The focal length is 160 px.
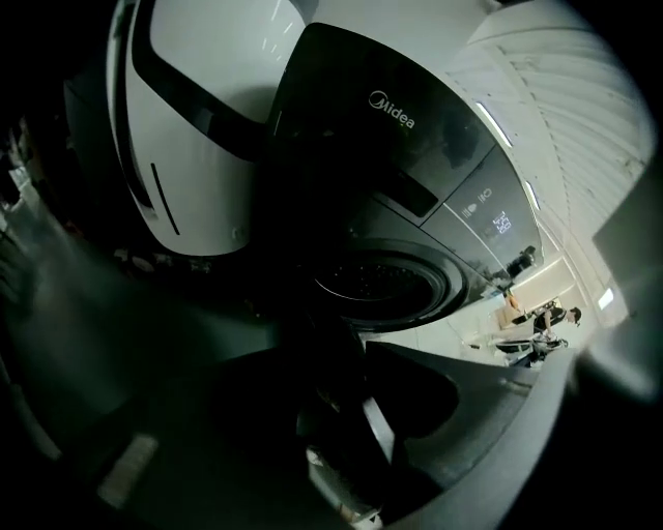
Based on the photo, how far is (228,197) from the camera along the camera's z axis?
0.354m

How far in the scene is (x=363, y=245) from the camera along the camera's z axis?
0.229m

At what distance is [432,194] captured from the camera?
14.4cm

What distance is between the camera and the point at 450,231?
0.569 ft

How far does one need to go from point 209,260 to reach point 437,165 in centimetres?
77.2

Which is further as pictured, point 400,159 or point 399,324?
point 399,324

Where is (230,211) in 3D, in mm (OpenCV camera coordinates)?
(-297, -163, 391)

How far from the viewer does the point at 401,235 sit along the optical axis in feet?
0.657

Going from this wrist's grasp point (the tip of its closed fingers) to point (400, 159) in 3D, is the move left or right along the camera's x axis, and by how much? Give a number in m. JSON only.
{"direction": "right", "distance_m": 0.056}

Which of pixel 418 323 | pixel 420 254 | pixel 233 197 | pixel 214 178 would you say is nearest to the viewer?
pixel 420 254

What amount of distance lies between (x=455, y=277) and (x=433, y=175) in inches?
8.21

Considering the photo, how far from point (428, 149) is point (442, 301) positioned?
0.353 meters

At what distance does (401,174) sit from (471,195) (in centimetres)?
8.7

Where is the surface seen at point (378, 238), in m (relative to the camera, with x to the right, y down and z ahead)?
(0.063, -0.041, 0.212)

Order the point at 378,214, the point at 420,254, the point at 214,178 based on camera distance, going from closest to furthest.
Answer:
the point at 378,214
the point at 420,254
the point at 214,178

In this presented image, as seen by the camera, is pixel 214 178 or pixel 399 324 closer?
pixel 214 178

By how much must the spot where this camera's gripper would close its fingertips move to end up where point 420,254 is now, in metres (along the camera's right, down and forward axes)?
(0.126, -0.075, 0.113)

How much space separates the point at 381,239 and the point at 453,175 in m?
0.119

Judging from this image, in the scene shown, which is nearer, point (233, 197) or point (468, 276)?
point (468, 276)

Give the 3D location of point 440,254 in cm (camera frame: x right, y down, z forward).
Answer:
(16.3, -2.1, 21.0)

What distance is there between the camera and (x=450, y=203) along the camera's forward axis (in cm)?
14.6

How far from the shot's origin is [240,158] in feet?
0.970

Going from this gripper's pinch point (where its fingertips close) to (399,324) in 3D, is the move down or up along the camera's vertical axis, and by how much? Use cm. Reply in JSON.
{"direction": "down", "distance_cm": 14.4}

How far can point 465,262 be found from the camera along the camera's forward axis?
211mm

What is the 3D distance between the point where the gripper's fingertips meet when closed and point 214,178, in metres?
0.437

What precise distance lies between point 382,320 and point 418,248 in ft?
1.213

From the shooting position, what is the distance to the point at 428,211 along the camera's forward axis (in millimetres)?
160
